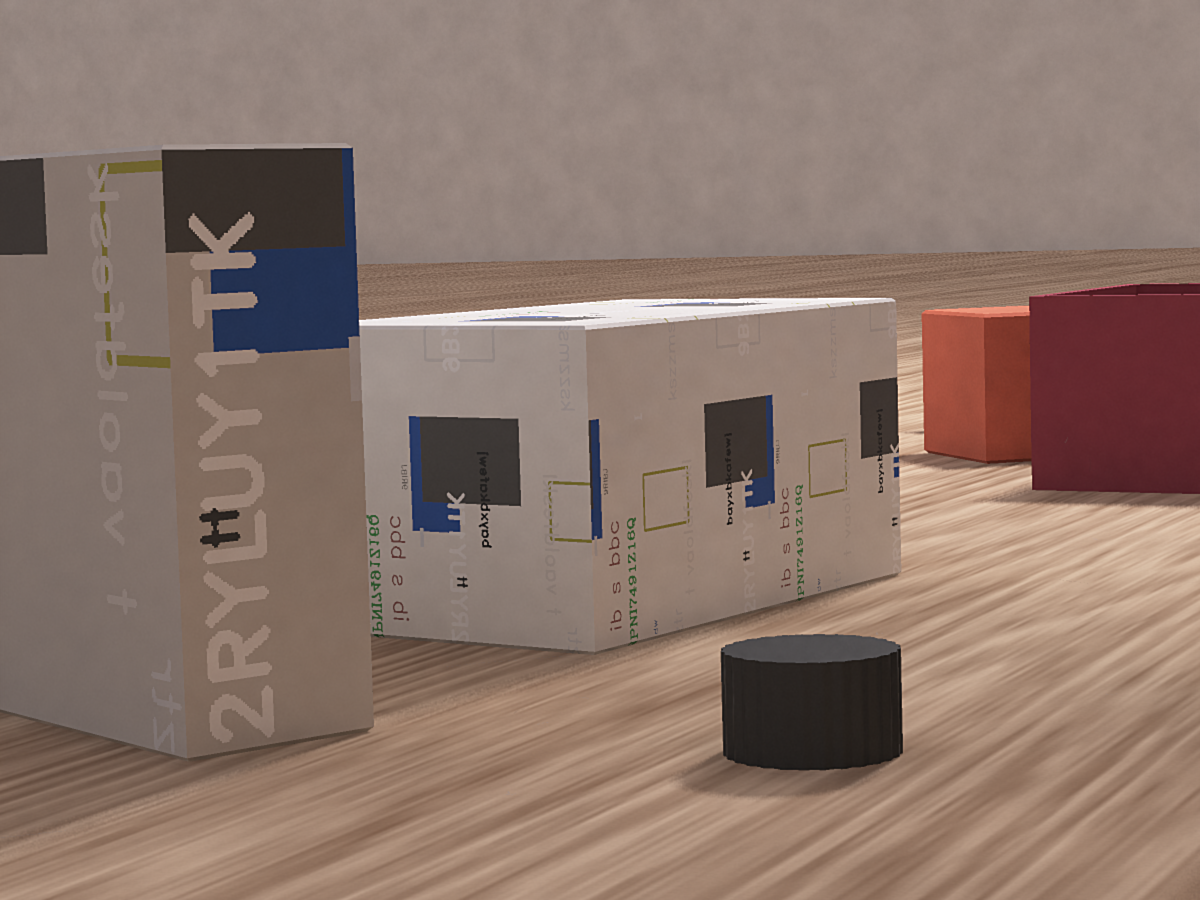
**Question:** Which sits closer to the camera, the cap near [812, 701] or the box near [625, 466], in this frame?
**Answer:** Pretty sure it's the cap.

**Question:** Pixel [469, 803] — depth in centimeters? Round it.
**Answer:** Close to 40 centimeters.

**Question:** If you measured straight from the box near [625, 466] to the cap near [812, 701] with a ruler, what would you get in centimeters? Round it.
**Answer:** Roughly 13 centimeters in a straight line.

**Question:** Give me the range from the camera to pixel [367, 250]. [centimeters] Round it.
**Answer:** Depth: 483 centimeters.

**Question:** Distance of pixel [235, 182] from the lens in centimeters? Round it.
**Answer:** Around 44 centimeters.

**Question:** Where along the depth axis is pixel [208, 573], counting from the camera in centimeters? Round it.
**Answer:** 44 centimeters or so.

